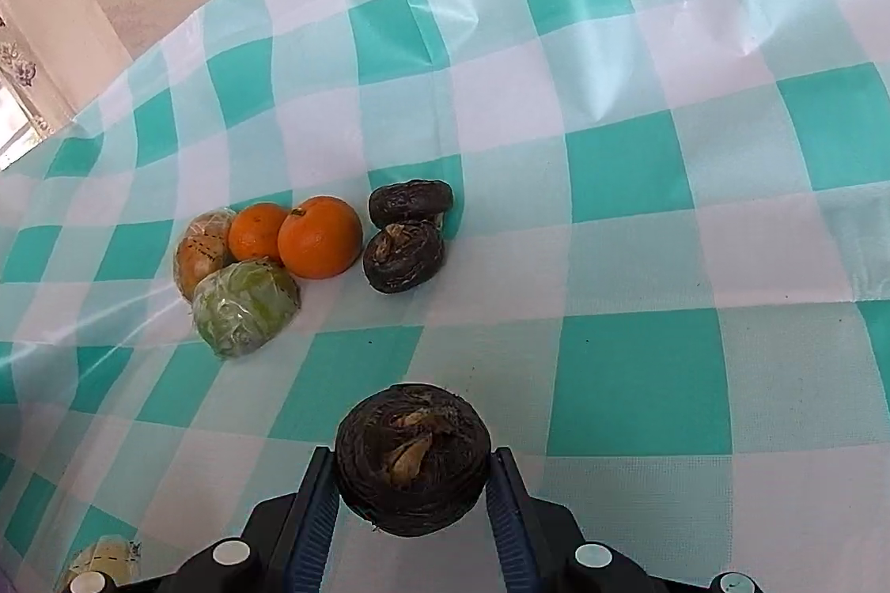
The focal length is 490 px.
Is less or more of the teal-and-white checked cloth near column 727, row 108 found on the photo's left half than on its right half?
less
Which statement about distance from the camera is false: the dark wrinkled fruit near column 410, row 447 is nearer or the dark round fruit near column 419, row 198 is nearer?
the dark round fruit is nearer
